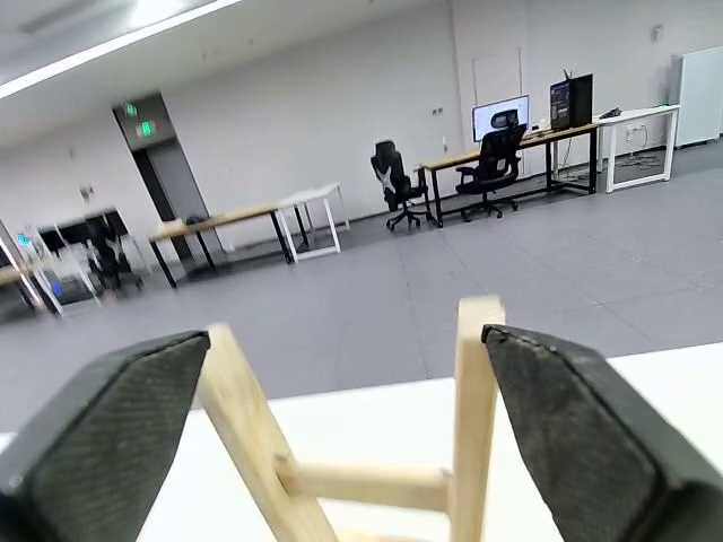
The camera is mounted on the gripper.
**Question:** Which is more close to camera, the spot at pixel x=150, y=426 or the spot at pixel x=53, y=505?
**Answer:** the spot at pixel x=53, y=505

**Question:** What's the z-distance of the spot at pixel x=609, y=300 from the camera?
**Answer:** 1493 mm

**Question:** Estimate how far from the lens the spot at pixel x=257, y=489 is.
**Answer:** 169 mm

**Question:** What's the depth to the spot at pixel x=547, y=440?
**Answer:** 69 mm

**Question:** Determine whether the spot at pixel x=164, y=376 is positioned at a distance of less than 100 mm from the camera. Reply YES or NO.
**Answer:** YES

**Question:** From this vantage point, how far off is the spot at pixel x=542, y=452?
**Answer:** 71 mm

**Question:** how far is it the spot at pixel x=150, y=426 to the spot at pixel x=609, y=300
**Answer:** 1829 mm

